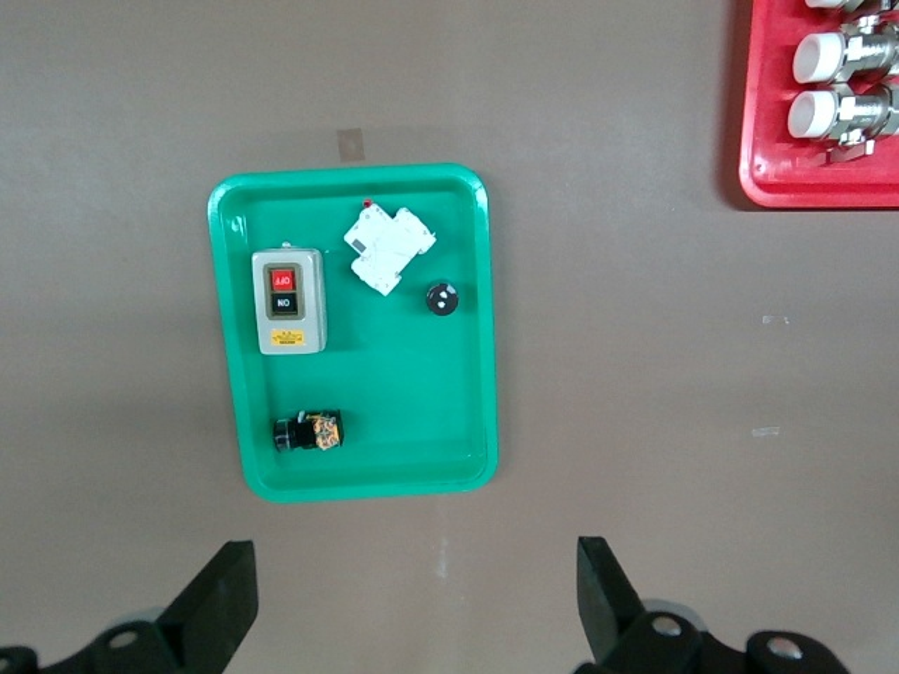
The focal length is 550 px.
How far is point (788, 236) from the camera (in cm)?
55.7
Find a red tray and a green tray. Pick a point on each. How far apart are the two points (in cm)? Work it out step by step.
Red tray: pixel (781, 172), depth: about 54.1 cm
Green tray: pixel (408, 372), depth: about 57.1 cm
Gap in the image plane: about 42.7 cm
Depth gap = 57.1 - 54.1 = 3.0 cm
Total distance = sqrt(gap in the image plane^2 + depth gap^2) = sqrt(42.7^2 + 3.0^2) = 42.8 cm
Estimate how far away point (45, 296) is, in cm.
54.1
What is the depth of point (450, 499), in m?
0.603
